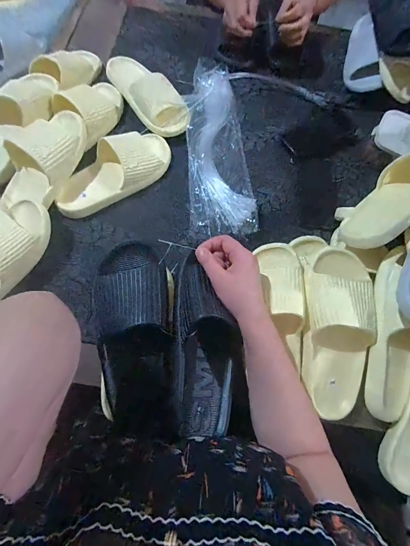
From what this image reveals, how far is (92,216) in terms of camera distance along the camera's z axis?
55.3 cm

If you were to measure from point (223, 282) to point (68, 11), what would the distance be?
0.851 m

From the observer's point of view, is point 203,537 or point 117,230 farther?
point 117,230

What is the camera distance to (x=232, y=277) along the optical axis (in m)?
0.368

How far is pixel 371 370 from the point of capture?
1.360 feet

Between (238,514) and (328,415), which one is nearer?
(238,514)

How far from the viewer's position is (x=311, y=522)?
21.0 cm

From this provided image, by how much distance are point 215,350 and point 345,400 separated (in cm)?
21.2

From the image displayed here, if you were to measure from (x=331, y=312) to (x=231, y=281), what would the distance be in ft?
0.482

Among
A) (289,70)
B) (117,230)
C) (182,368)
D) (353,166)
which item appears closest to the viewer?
(182,368)

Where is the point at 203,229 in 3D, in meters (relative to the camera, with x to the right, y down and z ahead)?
(-0.002, -0.085, 0.542)

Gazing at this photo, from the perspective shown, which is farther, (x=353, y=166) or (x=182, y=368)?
(x=353, y=166)

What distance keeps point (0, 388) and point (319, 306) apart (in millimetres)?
371

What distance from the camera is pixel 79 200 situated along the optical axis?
0.537 m

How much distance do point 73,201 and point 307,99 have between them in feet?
1.891

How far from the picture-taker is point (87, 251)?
514 mm

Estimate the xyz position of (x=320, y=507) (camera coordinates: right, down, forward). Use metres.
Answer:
(0.108, 0.221, 0.263)

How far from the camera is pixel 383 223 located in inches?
16.56

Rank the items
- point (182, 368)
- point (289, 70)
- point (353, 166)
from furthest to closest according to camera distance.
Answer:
point (289, 70), point (353, 166), point (182, 368)

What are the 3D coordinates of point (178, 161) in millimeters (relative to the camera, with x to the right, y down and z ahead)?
(-55, -236, 591)

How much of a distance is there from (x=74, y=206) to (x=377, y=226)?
523 millimetres

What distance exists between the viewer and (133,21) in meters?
0.669

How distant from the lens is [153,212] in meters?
0.552
